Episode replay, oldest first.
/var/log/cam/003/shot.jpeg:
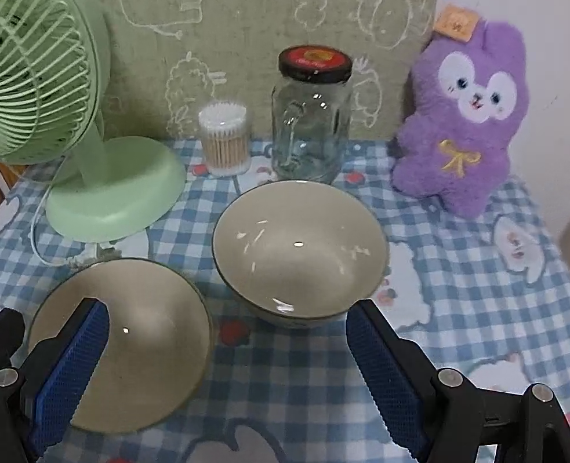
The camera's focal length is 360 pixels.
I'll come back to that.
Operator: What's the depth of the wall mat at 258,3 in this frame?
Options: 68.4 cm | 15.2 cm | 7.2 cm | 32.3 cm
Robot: 32.3 cm
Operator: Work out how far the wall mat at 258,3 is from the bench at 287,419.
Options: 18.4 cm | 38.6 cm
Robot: 38.6 cm
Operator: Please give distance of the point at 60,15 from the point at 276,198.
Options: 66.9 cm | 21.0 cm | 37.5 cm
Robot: 21.0 cm
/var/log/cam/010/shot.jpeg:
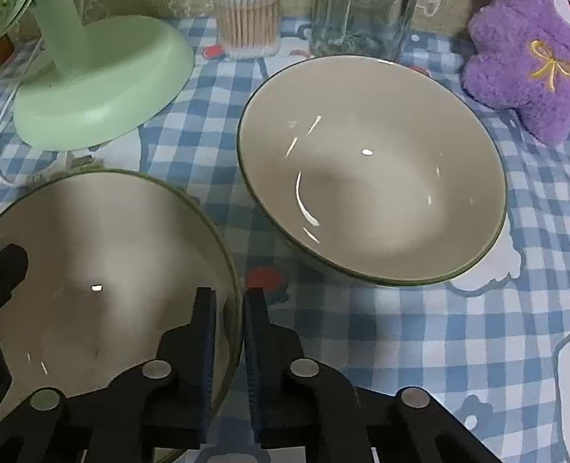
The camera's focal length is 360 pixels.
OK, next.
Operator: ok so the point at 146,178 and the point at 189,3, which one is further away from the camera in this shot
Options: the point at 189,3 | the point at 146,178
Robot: the point at 189,3
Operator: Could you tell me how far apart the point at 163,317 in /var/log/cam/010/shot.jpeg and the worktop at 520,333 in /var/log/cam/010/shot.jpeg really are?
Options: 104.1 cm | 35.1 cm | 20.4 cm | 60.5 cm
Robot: 20.4 cm
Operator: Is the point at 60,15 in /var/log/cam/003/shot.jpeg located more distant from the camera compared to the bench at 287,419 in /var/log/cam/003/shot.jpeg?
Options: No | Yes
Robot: No
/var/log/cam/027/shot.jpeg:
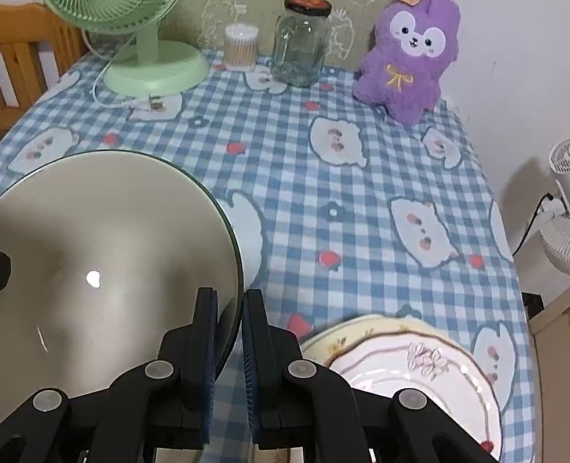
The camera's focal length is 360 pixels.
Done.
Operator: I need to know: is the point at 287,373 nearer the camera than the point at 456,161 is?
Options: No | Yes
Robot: Yes
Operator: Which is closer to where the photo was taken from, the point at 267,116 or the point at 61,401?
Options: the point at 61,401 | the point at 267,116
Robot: the point at 61,401
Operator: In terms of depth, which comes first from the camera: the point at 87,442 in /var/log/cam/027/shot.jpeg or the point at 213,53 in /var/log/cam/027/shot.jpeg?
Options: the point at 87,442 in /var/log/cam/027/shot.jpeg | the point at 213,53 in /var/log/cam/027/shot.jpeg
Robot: the point at 87,442 in /var/log/cam/027/shot.jpeg
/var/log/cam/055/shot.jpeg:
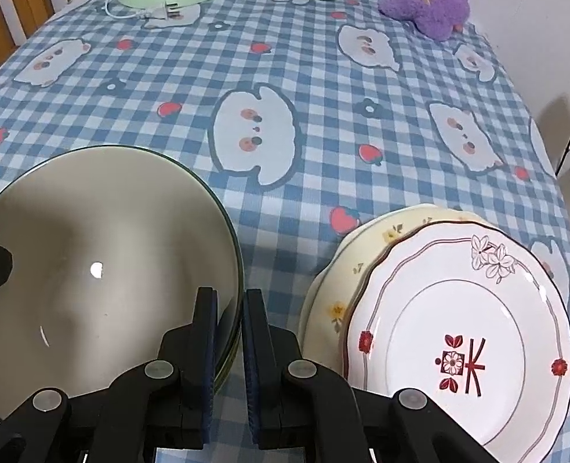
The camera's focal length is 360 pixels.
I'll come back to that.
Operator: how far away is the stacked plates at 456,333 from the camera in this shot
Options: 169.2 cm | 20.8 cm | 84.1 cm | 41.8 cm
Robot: 20.8 cm
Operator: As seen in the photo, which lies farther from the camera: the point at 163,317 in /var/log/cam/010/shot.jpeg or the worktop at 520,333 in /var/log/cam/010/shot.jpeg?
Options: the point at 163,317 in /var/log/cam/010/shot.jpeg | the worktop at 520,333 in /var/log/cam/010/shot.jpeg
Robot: the worktop at 520,333 in /var/log/cam/010/shot.jpeg
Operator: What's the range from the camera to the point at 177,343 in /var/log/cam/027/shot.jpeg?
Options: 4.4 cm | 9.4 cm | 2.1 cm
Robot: 9.4 cm
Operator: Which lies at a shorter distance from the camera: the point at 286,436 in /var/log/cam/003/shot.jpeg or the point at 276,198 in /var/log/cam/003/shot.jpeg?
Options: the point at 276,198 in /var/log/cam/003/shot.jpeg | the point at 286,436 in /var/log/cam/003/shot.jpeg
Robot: the point at 286,436 in /var/log/cam/003/shot.jpeg
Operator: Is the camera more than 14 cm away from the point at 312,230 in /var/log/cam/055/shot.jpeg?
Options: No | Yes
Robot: Yes
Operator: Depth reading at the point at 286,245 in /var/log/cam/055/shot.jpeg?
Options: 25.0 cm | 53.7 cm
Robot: 25.0 cm
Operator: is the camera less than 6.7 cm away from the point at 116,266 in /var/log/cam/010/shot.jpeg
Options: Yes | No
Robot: No
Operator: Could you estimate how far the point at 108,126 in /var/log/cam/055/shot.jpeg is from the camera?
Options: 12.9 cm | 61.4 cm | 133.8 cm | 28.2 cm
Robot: 28.2 cm
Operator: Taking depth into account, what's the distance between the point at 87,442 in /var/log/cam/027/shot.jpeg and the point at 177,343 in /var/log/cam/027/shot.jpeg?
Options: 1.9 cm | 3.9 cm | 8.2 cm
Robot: 3.9 cm
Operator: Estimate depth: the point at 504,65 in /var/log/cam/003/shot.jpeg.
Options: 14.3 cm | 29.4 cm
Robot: 29.4 cm
